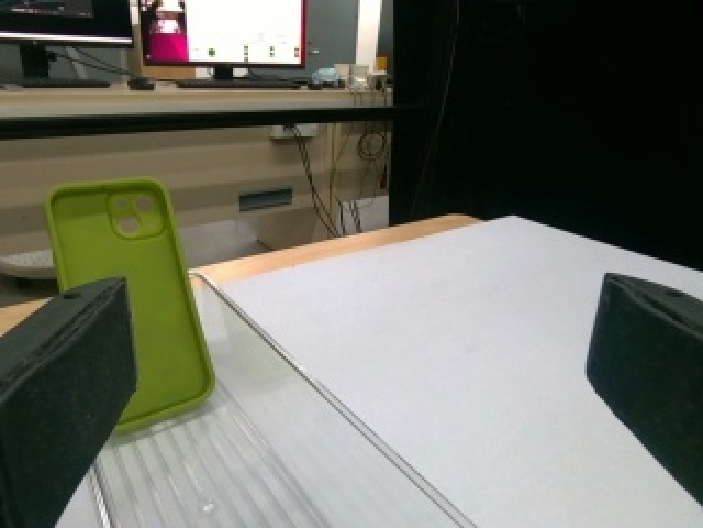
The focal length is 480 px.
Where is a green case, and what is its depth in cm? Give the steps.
Location: (110, 216)
Endpoints: (99, 181), (159, 420)
Size in the image = √((159 - 99)² + (420 - 181)²) = 246 px
True size ≈ 15.4 cm
Distance = focal length · true size / size in the image = 480 · 15.4 / 246 = 30.0 cm
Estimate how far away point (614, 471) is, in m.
0.269
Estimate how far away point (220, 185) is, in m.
1.603
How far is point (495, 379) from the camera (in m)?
0.348
